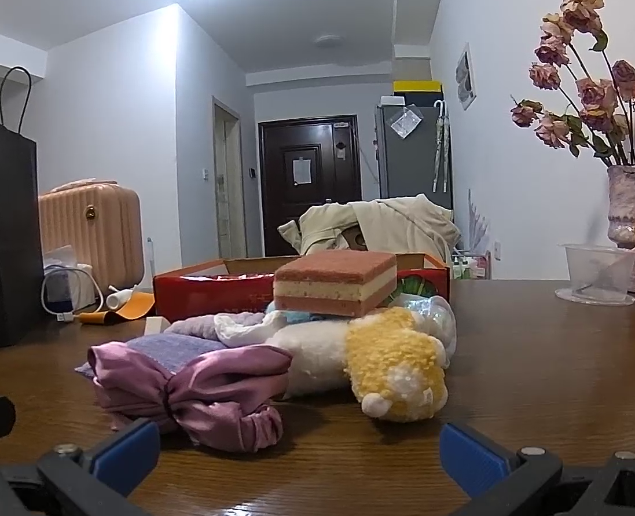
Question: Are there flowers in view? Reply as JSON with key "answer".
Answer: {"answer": "yes"}

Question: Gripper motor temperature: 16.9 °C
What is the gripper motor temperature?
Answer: The gripper motor temperature is 16.9 °C.

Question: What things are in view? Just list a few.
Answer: Satin bow, layered sponge, plush toy, red box, suitcase, flowers

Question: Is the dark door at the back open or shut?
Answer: The dark door is shut.

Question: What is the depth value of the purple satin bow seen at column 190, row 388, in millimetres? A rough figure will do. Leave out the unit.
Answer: 215

